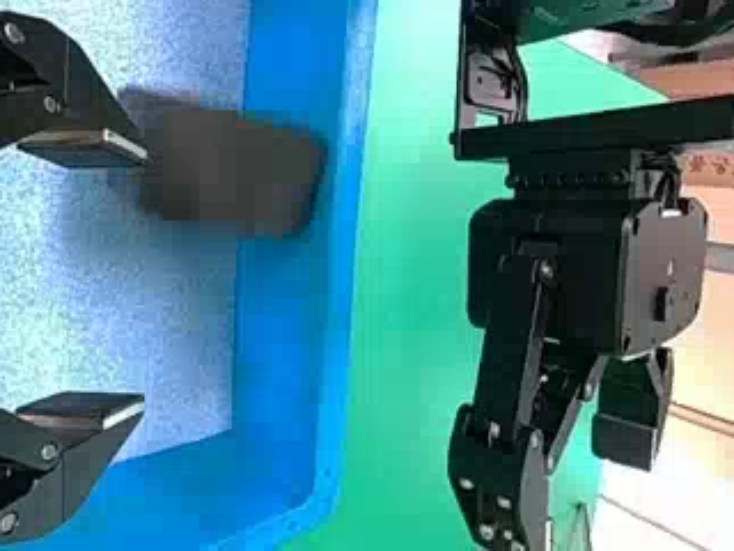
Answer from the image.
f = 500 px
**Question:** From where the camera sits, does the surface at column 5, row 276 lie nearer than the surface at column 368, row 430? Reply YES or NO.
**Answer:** YES

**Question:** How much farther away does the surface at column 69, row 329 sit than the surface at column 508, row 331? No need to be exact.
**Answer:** 12 centimetres

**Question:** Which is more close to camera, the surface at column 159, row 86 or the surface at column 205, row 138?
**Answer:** The surface at column 205, row 138

